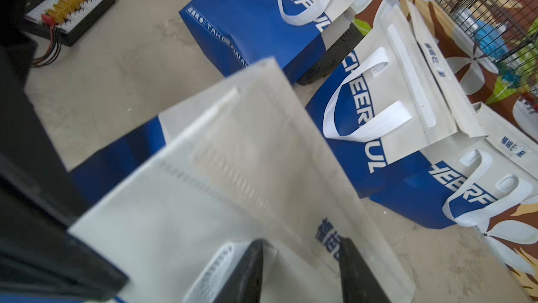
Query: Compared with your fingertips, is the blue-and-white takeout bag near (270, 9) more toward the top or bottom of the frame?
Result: top
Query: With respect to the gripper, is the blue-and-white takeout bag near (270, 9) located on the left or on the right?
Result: left
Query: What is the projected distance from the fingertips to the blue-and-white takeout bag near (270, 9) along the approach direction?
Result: 352mm
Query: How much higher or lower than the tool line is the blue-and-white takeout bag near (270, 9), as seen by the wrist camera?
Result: up by 101mm
